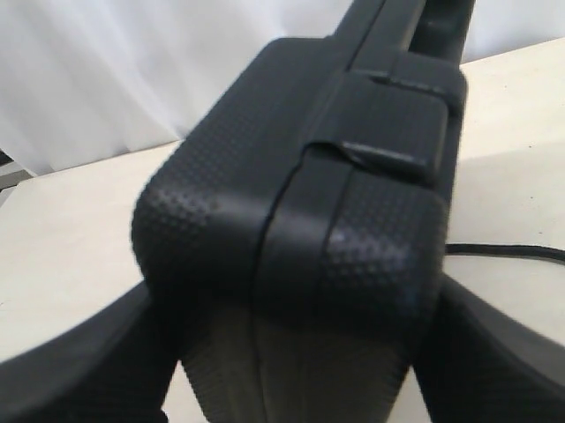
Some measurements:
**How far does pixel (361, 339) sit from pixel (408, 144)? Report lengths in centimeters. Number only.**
3.3

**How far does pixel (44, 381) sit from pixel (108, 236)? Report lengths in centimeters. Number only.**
45.5

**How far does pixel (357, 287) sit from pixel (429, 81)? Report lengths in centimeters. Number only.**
4.8

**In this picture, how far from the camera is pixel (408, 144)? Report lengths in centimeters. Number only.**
7.5

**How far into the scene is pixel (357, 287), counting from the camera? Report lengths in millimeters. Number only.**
64

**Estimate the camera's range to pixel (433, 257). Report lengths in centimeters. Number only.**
6.6

